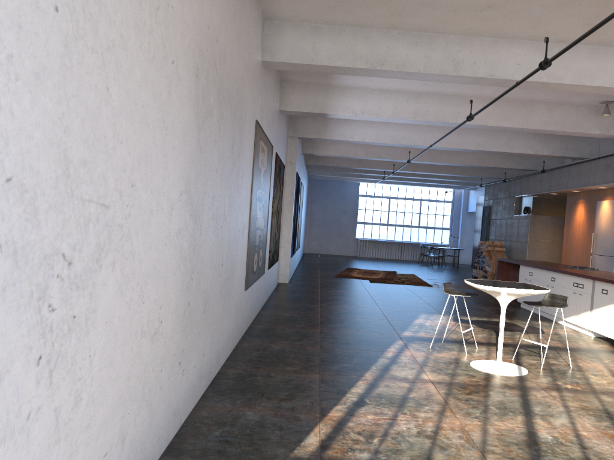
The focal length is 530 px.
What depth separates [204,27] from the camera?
11.8ft

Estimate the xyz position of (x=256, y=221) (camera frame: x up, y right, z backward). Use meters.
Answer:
(0.27, -1.00, -7.23)

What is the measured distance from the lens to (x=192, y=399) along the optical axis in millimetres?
4028

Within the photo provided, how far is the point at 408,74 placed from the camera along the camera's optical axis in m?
6.82

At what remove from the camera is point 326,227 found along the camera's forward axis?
25646 millimetres

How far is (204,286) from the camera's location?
4.18 m

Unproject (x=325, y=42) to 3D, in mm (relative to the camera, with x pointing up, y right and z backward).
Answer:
(2503, -57, -6658)

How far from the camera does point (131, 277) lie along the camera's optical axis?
2.49 meters

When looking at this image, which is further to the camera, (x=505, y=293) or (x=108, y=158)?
(x=505, y=293)

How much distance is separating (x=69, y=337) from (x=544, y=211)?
1519cm

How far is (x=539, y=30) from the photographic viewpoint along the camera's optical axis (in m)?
6.34

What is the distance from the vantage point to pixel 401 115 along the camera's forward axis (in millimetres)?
9608

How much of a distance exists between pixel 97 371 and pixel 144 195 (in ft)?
2.86

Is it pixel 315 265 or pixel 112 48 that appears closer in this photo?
pixel 112 48

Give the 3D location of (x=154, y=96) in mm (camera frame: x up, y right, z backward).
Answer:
(723, -875, -2648)

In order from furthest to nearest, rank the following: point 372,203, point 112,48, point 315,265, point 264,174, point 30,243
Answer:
point 372,203 → point 315,265 → point 264,174 → point 112,48 → point 30,243

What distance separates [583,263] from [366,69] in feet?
28.8

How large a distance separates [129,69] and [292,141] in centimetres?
1038

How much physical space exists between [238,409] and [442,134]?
32.2ft

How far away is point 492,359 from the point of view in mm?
6340

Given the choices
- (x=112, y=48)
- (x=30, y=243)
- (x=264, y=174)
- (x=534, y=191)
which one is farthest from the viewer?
(x=534, y=191)

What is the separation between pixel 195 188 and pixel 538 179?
12962 millimetres

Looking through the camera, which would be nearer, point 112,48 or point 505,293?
point 112,48
